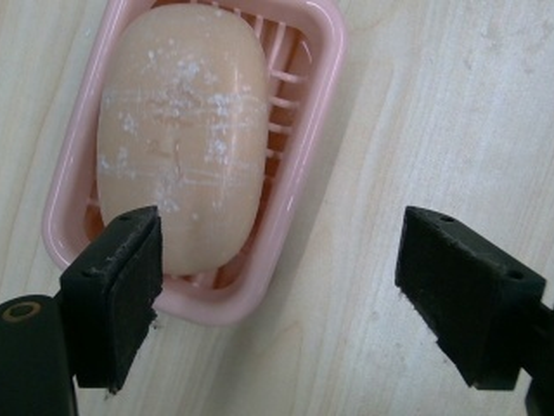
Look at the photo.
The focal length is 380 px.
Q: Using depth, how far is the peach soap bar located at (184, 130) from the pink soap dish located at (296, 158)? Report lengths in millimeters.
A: ~38 mm.
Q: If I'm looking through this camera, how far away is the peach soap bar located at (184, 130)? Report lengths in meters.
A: ~0.115 m.
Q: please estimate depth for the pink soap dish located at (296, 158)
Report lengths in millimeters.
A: ~127 mm.
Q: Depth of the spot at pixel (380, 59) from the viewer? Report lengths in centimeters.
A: ~15.7 cm.
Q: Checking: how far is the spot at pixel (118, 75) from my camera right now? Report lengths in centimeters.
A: ~11.7 cm.
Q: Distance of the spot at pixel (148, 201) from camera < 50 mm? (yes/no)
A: No.
